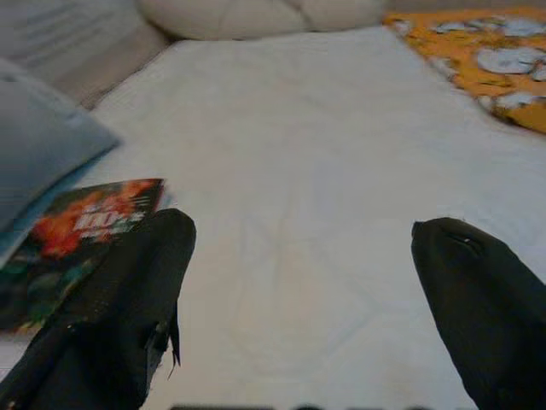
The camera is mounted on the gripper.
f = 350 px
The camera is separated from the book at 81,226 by 39 cm.
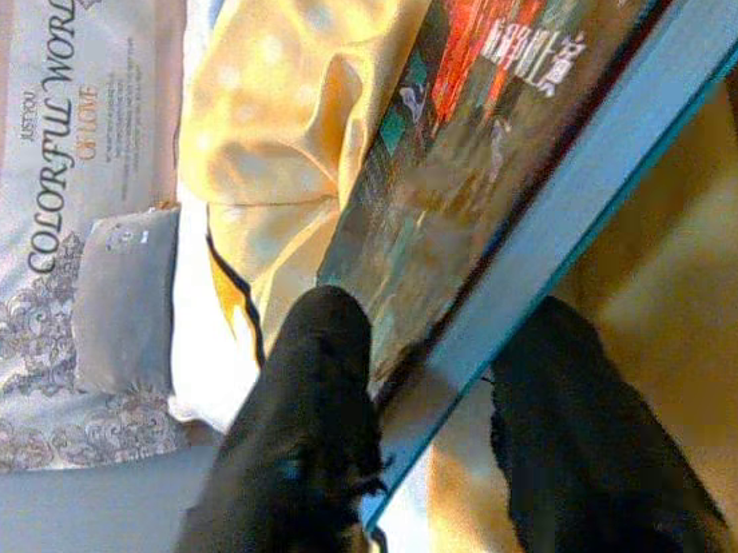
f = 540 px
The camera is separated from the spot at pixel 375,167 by 19 cm.
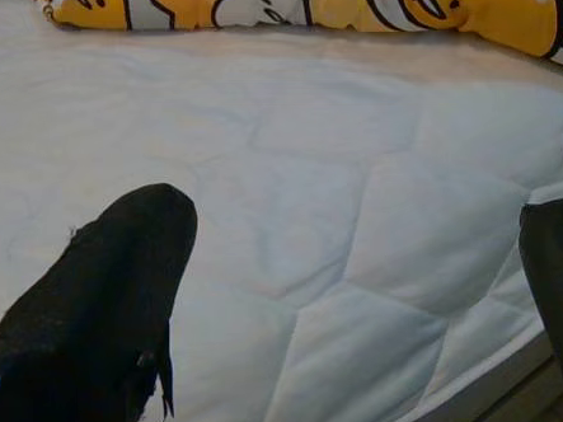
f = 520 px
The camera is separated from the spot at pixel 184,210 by 10 cm.
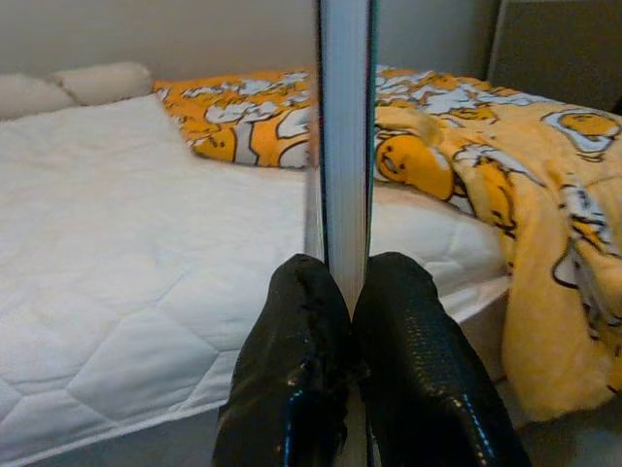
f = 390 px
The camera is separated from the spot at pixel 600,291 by 48 cm.
